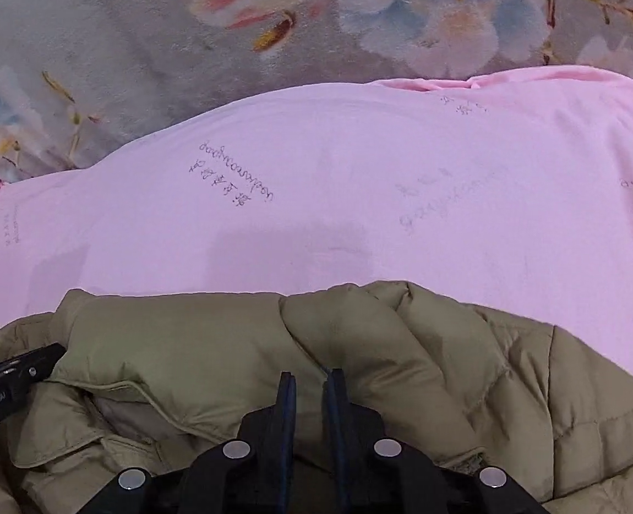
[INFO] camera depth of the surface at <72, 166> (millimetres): 418
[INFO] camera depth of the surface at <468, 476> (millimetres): 62
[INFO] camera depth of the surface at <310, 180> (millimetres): 225
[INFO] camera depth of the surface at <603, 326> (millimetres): 121
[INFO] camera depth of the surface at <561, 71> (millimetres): 259
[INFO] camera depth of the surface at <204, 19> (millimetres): 270
